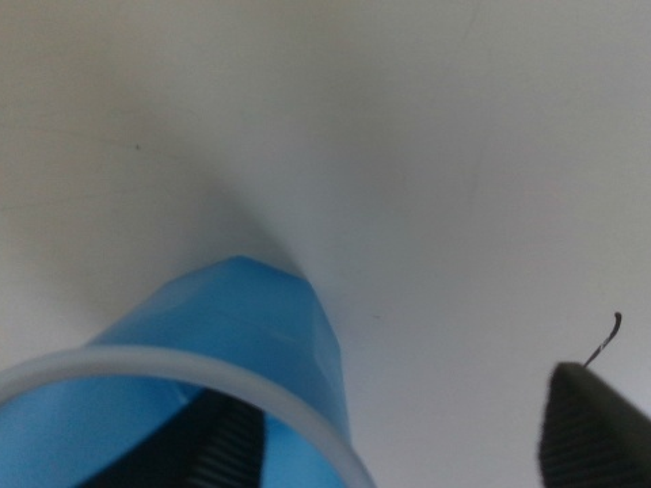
Does the cup at 238,326 lie on the left-hand or right-hand side of the gripper? Tell me briefly. From what I can see, left.
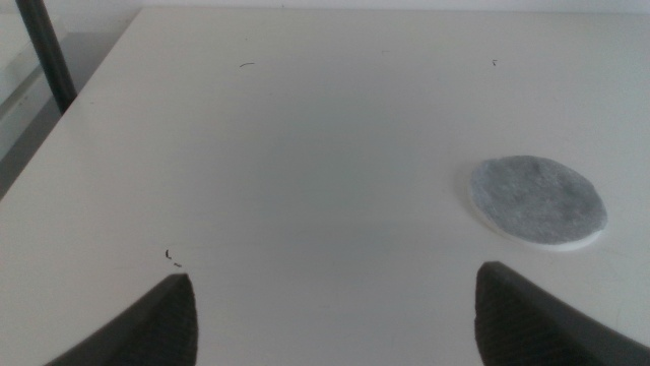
Does the dark post at 46,51 lie on the left-hand or right-hand side of the gripper? Tell me briefly. From what I can see, left.
